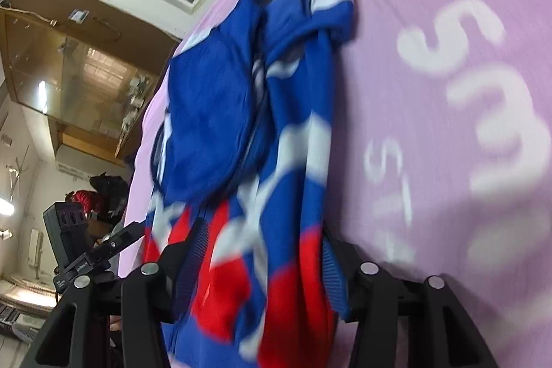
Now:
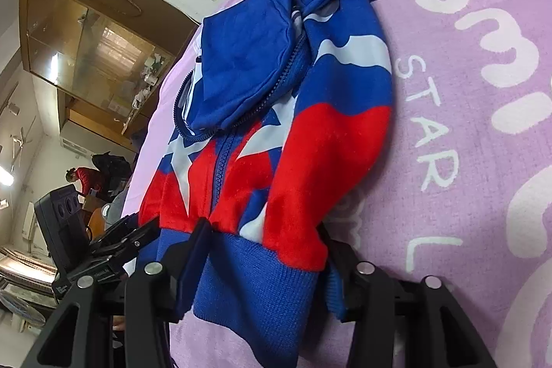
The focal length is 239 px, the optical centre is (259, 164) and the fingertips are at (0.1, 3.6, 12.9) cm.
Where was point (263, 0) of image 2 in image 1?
[222, 45]
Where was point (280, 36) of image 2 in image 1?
[240, 103]
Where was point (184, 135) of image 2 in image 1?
[163, 195]
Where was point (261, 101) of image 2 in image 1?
[224, 186]
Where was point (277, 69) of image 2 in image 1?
[236, 152]
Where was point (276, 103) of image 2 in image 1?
[241, 185]
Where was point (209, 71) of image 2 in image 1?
[177, 130]
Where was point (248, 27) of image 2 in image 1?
[211, 77]
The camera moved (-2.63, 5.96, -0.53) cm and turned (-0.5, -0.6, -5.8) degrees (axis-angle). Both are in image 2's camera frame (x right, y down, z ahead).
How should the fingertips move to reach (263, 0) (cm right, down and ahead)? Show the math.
In image 1: (222, 45)
Lens distortion: too large to triangulate
Depth ≈ 23.1 cm
Right of the camera ≈ 0.4 cm
Down from the camera ≈ -19.2 cm
From the fingertips = (right, down, depth) − fingertips = (0.4, -19.2, 23.1) − (0.1, 3.6, 12.9) = (0.3, -22.8, 10.2) cm
Would closing now pinch that exact spot? no
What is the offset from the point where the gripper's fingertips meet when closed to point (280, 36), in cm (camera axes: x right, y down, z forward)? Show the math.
In image 1: (240, 103)
Lens distortion: too large to triangulate
Depth ≈ 17.8 cm
Right of the camera ≈ 1.8 cm
Down from the camera ≈ -10.7 cm
From the fingertips = (right, down, depth) − fingertips = (1.8, -10.7, 17.8) − (0.1, 3.6, 12.9) = (1.7, -14.3, 4.9) cm
Would closing now pinch that exact spot? no
